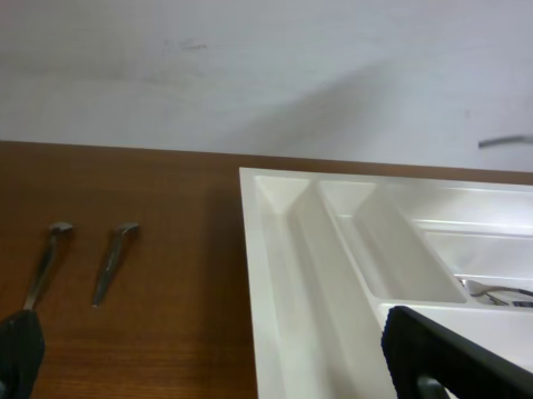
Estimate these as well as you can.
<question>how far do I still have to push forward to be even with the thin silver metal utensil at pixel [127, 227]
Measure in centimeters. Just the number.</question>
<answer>29.1</answer>
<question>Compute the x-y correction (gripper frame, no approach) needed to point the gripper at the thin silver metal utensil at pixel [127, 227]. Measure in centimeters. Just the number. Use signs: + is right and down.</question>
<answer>[-10.3, 14.1]</answer>
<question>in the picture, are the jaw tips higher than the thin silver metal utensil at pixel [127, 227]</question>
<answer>no</answer>
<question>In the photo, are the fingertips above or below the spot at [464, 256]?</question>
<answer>below</answer>
